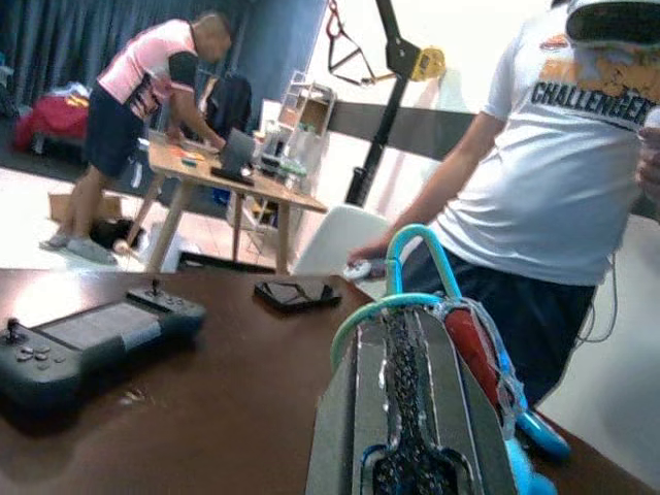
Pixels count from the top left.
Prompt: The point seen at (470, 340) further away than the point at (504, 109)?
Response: No

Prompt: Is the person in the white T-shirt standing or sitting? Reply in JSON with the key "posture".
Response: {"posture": "standing"}

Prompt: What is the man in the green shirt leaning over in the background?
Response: His shirt is pink, and he's leaning over a wooden table.

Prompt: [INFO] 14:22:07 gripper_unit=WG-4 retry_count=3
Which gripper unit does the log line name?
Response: WG-4

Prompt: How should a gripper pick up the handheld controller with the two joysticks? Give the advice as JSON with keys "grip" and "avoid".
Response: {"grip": "hold the body firmly by its edges and lift it level", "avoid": "pressing the screen, buttons or joysticks"}

